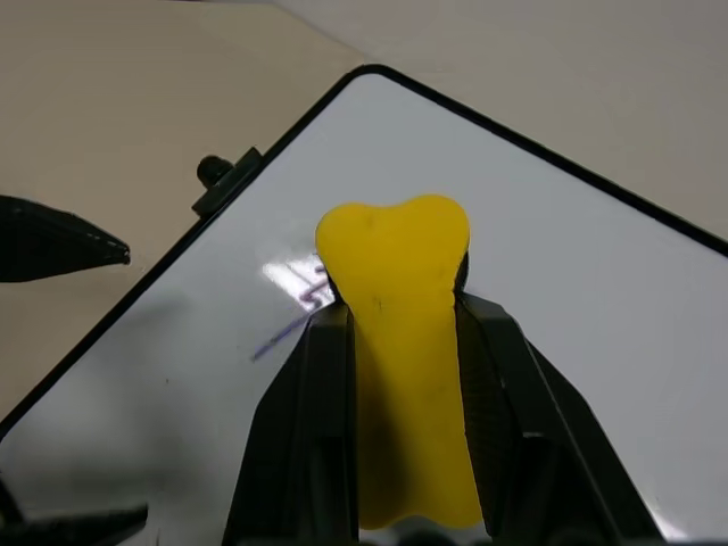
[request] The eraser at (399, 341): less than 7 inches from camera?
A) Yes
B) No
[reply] A
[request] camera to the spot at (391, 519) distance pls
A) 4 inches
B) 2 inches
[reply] A
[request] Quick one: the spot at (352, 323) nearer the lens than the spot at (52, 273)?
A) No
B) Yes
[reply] B
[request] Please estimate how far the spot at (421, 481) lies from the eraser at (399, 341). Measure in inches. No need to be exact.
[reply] 1 inch.
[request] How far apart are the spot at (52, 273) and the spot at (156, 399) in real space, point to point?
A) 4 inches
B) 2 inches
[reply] B
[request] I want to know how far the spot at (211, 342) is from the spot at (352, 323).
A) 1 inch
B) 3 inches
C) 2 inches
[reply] B
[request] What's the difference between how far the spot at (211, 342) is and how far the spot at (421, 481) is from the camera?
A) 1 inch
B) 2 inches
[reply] B
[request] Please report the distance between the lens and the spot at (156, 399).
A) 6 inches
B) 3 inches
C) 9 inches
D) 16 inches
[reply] A
